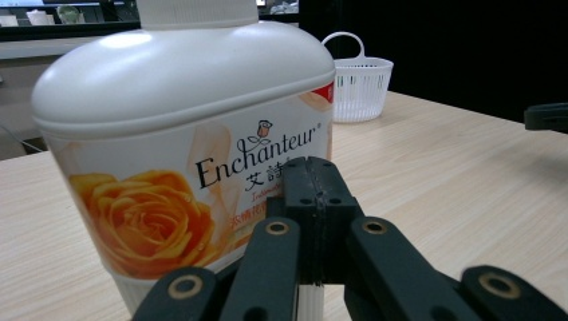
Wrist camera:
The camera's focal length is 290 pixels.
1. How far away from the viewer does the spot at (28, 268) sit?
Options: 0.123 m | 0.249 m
0.249 m
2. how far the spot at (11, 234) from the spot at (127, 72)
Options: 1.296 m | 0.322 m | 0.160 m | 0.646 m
0.322 m
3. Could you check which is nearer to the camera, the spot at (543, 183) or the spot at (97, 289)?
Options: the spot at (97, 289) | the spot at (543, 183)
the spot at (97, 289)
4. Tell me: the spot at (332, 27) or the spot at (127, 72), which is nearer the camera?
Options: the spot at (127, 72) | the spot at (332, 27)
the spot at (127, 72)
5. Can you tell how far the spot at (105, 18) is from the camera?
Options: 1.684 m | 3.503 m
1.684 m
